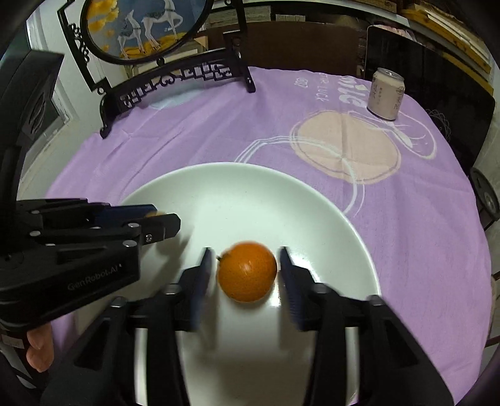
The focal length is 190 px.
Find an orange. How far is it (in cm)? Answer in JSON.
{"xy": [247, 270], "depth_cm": 10.1}
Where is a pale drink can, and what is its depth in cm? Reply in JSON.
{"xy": [386, 98], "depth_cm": 22.7}
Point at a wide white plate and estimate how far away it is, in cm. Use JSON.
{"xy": [250, 187], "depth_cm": 17.1}
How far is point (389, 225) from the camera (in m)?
0.150
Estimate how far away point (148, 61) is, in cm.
29.7
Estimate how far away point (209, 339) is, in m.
0.117
